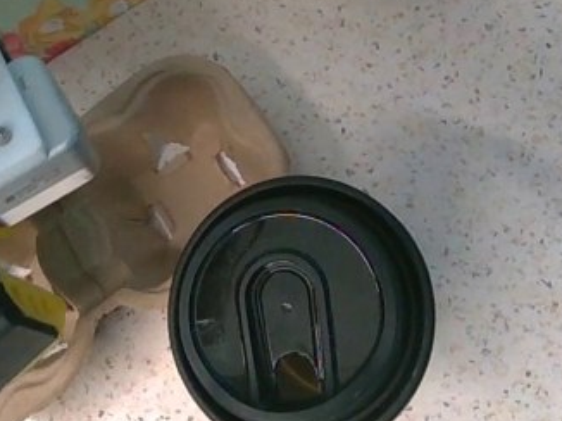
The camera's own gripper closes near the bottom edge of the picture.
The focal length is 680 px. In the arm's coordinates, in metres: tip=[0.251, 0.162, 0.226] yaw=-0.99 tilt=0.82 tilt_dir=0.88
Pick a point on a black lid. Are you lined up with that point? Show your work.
Black lid: at (302, 299)
Spot straight below the gripper: (364, 393)
Gap right in the image ~ -0.017 m
Gap up in the image ~ 0.028 m
Image right, in the arm's axes = (cos(yaw), sin(yaw)) = (cos(-0.99), sin(-0.99)) = (0.549, -0.836)
Image up, in the arm's axes = (-sin(yaw), cos(yaw)) = (0.836, 0.549)
Move = gap right * image right + gap up * image up = -0.017 * (0.549, -0.836) + 0.028 * (0.836, 0.549) = (0.014, 0.030) m
Target = tip + move = (0.251, 0.162) + (0.014, 0.030) = (0.265, 0.192) m
Distance to move = sqrt(0.014**2 + 0.030**2) = 0.033 m
Lined up (within 0.02 m)? 0.033 >= 0.02, so no
